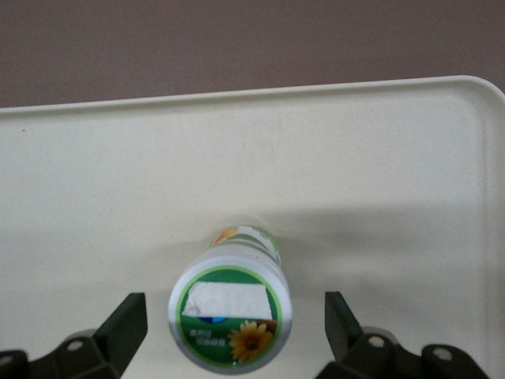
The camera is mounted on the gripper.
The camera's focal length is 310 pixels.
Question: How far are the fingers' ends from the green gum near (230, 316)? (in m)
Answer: 0.028

